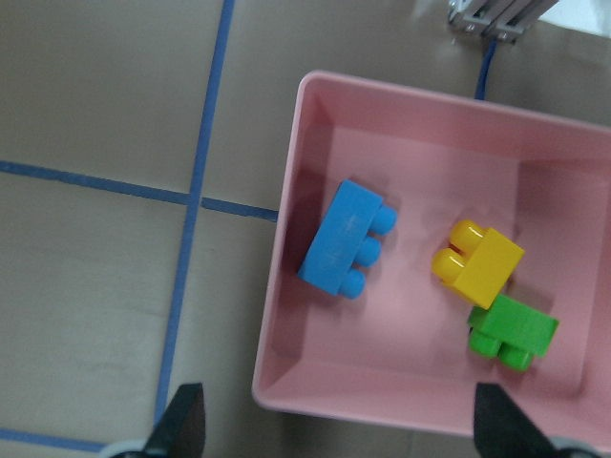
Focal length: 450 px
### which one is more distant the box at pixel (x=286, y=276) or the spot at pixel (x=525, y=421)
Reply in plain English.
Comparing how far the box at pixel (x=286, y=276) and the spot at pixel (x=525, y=421) are from the camera, the farther is the box at pixel (x=286, y=276).

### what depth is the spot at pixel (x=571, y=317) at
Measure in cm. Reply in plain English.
The spot at pixel (x=571, y=317) has a depth from the camera of 43.7cm.

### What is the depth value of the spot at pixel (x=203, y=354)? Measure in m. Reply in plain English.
The distance from the camera to the spot at pixel (x=203, y=354) is 0.417m.

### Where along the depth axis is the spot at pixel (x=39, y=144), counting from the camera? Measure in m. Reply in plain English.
The estimated depth of the spot at pixel (x=39, y=144) from the camera is 0.398m.

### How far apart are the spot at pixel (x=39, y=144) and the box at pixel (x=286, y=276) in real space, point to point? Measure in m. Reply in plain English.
Going straight from the spot at pixel (x=39, y=144) to the box at pixel (x=286, y=276) covers 0.251m.

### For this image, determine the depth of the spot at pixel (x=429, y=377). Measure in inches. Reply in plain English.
The camera sees the spot at pixel (x=429, y=377) at a depth of 17.0in.

